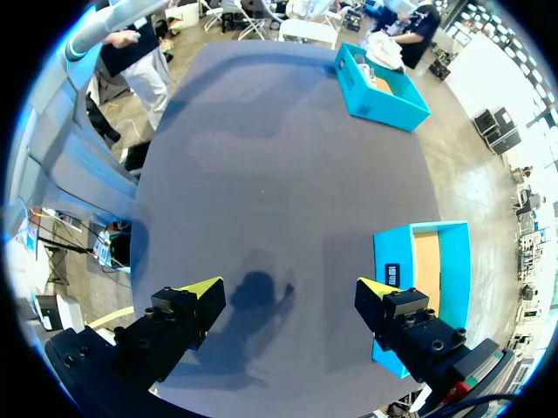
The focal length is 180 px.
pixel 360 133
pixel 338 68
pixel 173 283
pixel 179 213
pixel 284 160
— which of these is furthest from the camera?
pixel 338 68

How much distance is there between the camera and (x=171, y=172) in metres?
0.403

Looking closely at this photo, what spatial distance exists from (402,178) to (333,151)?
25.1cm

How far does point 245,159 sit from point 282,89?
319 mm

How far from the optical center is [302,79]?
0.559m

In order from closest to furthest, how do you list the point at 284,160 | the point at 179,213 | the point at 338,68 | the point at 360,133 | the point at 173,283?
the point at 173,283
the point at 179,213
the point at 284,160
the point at 360,133
the point at 338,68

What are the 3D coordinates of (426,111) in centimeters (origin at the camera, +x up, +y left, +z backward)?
(37.7, -49.5, -45.3)

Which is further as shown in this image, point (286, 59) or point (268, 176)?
point (286, 59)

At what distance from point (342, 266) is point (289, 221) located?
0.551ft

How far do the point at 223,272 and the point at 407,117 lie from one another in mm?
765

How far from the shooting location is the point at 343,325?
0.381m

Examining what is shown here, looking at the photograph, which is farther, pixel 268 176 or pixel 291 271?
pixel 268 176

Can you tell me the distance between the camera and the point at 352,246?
43.2cm

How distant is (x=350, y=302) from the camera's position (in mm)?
398

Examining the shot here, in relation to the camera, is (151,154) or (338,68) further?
(338,68)

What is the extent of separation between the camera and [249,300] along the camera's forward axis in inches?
14.42

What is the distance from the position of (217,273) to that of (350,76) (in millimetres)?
743

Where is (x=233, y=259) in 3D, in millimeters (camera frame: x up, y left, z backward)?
(-99, 128, -383)

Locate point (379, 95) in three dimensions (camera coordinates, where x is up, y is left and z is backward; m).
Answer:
(0.368, -0.274, -0.432)

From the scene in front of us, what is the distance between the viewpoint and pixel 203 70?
0.516 m

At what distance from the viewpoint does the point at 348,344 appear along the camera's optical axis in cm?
36.9

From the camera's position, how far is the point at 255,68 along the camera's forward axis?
1.794ft

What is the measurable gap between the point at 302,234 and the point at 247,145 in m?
0.271
